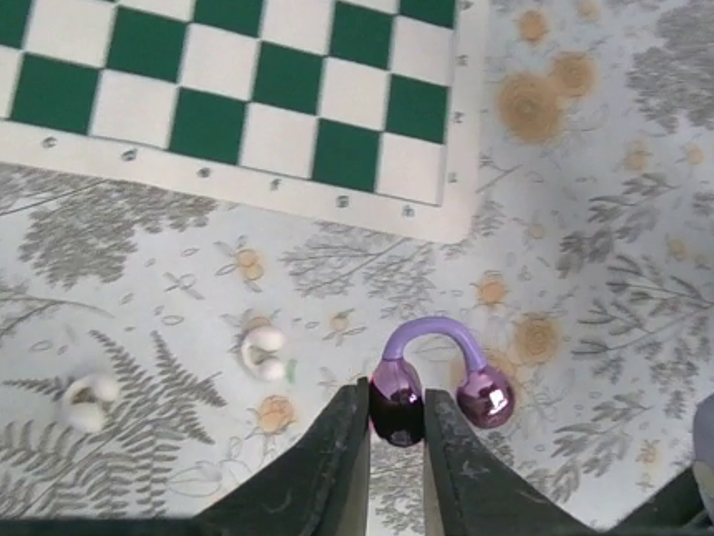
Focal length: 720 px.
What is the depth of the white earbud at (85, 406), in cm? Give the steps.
Actual span ≈ 2.7 cm
Opposite edges: (74, 428), (102, 373)
Span in pixels = sqrt((102 - 74)^2 + (428 - 373)^2) = 62 px
Depth = focal length * actual span / span in pixels = 720 * 2.7 / 62 = 31.4 cm
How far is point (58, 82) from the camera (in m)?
0.35
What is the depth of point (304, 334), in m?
0.37
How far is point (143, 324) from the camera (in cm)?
34.6
